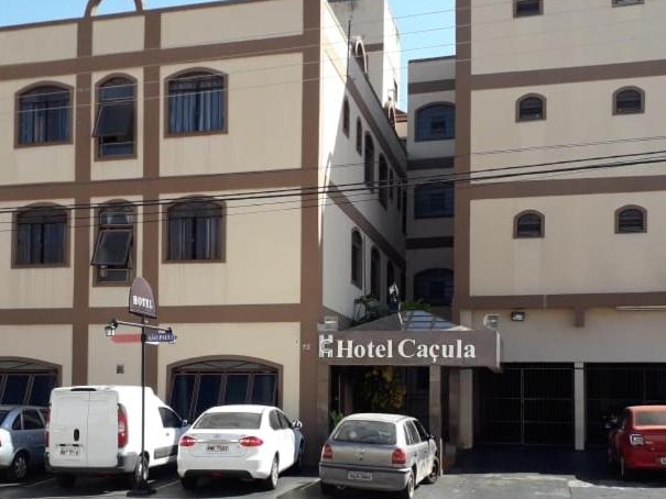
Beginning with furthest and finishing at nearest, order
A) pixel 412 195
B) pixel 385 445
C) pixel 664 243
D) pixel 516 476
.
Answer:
pixel 412 195, pixel 664 243, pixel 516 476, pixel 385 445

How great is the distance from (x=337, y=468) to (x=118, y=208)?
1025cm

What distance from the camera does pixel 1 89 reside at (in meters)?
25.4

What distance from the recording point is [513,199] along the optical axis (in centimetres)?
2691

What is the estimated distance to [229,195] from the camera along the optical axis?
23.4m

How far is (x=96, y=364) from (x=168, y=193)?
4399 mm

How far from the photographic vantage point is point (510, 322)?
26.6 m

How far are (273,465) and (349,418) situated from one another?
1592mm

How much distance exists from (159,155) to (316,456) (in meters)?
7.97

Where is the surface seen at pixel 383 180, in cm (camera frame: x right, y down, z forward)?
(156, -212, 3132)

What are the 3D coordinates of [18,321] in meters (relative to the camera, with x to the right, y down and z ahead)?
(-7.64, 1.75, 24.55)

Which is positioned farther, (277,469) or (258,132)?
(258,132)

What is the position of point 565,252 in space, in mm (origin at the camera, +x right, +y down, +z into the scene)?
(6051, 72, 26476)

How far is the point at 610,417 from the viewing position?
89.8ft

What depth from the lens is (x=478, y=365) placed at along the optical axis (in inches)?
845

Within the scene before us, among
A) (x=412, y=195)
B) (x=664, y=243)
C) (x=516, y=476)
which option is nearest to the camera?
(x=516, y=476)

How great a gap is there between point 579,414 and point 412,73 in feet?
51.1

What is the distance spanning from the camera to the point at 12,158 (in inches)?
990

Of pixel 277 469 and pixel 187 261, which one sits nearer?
pixel 277 469

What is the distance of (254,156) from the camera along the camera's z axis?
2329 centimetres

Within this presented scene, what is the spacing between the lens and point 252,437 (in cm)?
1711

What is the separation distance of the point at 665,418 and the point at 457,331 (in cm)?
451
